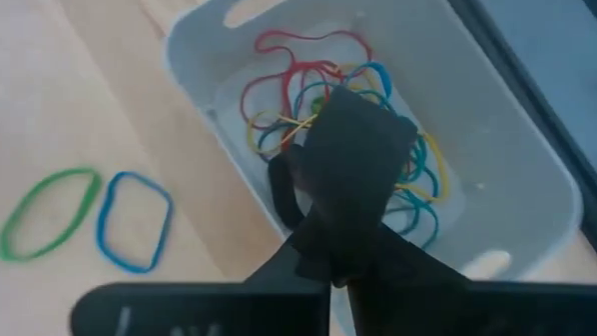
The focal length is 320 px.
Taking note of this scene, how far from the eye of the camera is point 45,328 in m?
0.202

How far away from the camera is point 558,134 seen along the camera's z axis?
24.1 centimetres

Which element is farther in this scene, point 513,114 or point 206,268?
point 206,268

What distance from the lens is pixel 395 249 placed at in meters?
0.071

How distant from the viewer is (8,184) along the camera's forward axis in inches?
8.25

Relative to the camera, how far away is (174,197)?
0.220 m

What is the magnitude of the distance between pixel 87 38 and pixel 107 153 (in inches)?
3.31

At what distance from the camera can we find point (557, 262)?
0.793 ft

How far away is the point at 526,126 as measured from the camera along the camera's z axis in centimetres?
16.7

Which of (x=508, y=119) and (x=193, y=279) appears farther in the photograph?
(x=193, y=279)

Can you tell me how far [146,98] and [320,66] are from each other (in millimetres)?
126

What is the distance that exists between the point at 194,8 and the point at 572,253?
1.002 ft

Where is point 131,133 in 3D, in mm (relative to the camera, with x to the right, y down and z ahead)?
(-115, -24, 222)

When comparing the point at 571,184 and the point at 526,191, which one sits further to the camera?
the point at 526,191

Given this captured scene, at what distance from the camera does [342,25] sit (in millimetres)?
242

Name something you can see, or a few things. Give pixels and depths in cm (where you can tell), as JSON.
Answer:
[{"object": "bin", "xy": [518, 179], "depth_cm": 18.9}, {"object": "blue band", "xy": [133, 219]}]

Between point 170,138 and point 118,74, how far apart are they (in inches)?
2.31

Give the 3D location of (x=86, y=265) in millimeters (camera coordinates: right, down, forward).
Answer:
(-139, 64, 209)
